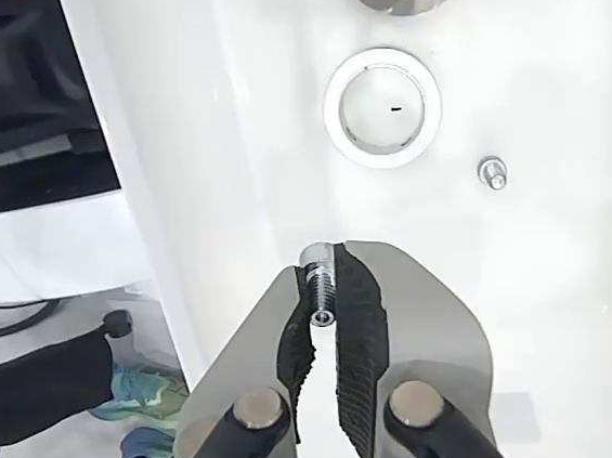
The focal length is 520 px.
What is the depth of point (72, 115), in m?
0.62
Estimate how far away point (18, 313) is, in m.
1.13
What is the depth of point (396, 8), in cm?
20.2
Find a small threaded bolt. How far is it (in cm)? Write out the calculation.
Location: (317, 261)
Opposite edges: (315, 244), (322, 327)
Span in the image = √((322 − 315)² + (327 − 244)²) = 83 px
Physical span ≈ 2.1 cm
Distance from the camera = focal length × physical span / span in the image = 520 × 2.1 / 83 = 13.2 cm
